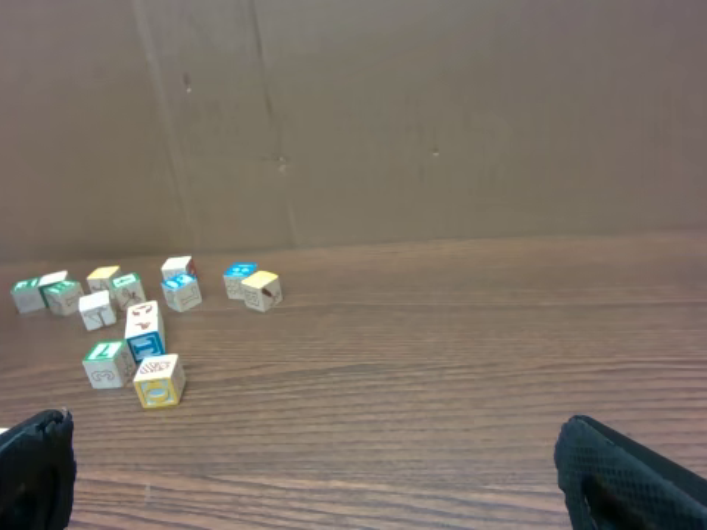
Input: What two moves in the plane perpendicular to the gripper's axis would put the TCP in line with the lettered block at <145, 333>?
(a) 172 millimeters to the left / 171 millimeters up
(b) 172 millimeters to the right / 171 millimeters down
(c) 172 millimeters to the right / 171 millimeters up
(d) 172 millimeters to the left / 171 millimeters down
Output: (d)
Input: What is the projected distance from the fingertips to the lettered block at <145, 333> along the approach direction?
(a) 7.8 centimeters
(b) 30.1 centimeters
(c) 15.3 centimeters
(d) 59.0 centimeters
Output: (b)
